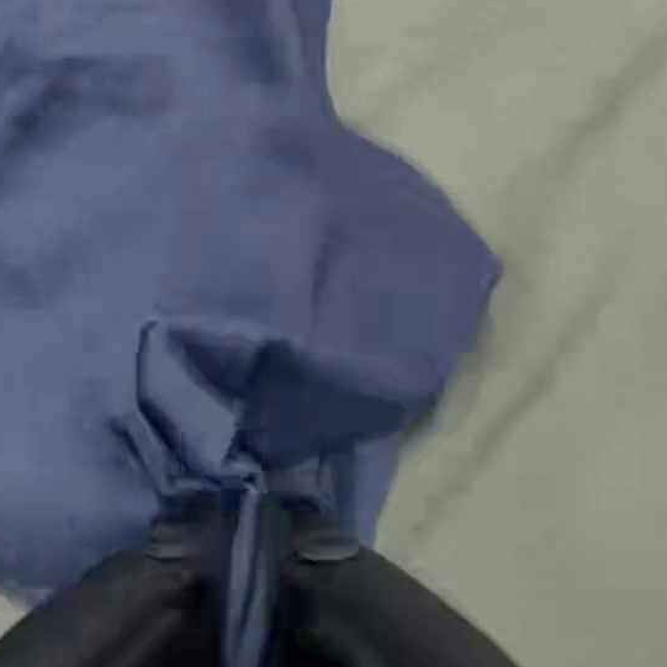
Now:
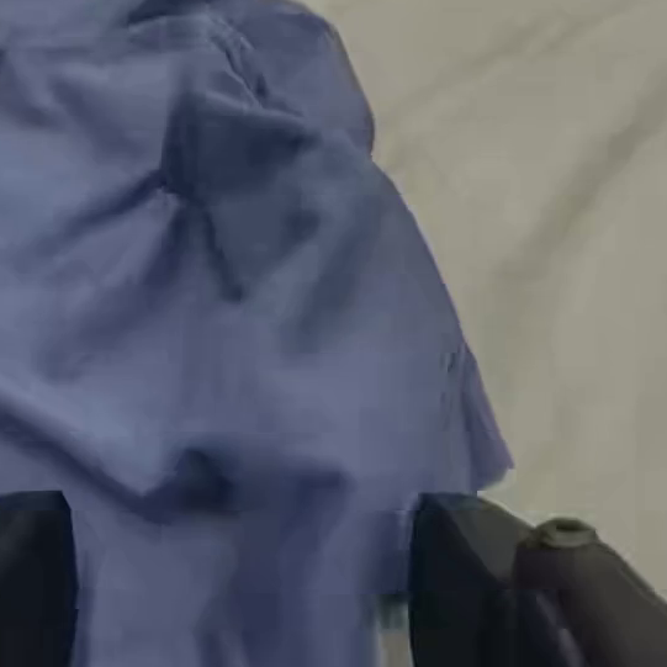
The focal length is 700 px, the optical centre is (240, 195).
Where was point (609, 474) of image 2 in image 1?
[638, 345]
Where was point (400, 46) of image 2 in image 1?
out of view
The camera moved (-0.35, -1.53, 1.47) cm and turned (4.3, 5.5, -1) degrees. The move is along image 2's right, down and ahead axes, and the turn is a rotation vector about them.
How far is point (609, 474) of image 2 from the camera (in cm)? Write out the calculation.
Match in image 1: (638, 345)
Lens distortion: too large to triangulate
Depth by eye ≈ 13.9 cm
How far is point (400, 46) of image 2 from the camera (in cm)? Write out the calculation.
Match in image 1: out of view, so can't triangulate
Depth by eye ≈ 28.6 cm
